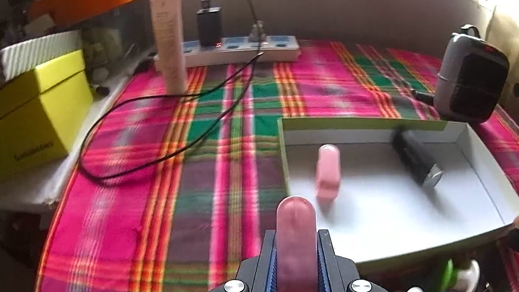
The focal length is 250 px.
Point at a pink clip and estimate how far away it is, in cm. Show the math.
Location: (296, 243)
Opposite edges: (277, 249), (317, 248)
Span in the image = sqrt((317 - 277)**2 + (249 - 248)**2) = 40 px
Real span ~ 1.7 cm
Distance = focal length * real span / span in the image = 250 * 1.7 / 40 = 10.6 cm
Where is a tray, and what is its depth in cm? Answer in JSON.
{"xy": [482, 157], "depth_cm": 24.3}
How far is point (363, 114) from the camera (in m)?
0.31
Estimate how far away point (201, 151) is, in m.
0.25
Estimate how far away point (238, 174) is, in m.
0.23
